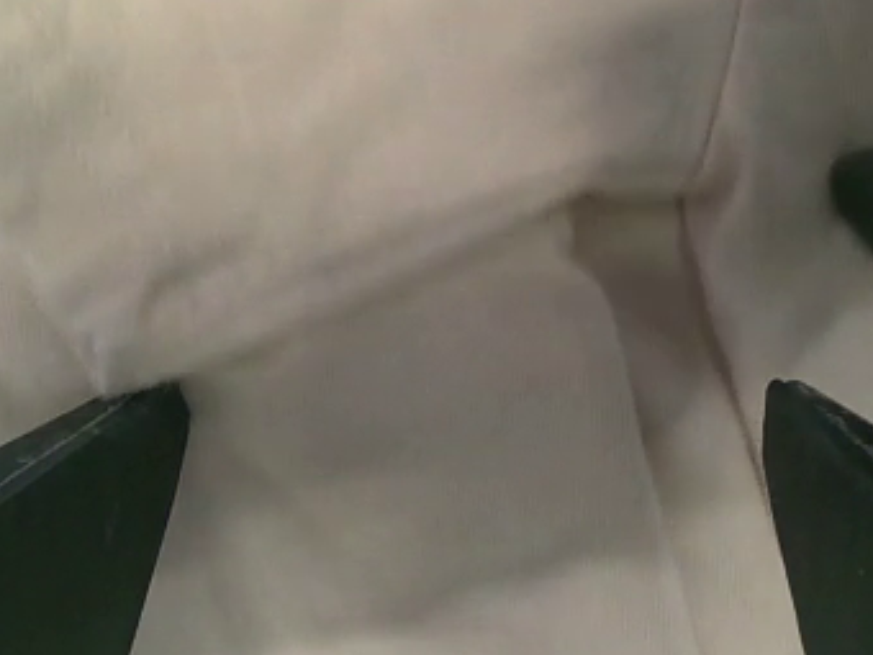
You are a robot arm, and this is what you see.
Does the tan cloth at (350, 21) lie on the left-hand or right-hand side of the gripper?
To bring the tool in line with the tan cloth at (350, 21), nudge it left.

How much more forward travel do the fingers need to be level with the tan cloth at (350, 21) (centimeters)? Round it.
The forward distance from the fingertips along the tool axis to the tan cloth at (350, 21) is 4 cm.

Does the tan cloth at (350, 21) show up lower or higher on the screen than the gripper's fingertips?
The tan cloth at (350, 21) is higher in the photo.

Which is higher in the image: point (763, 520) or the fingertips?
In the image, the fingertips appear higher than point (763, 520).

